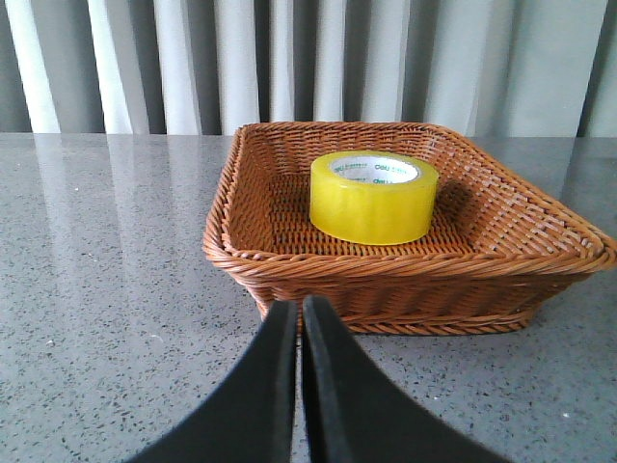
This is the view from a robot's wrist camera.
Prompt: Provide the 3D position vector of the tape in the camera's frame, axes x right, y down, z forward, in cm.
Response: (5.0, -1.0, 37.4)

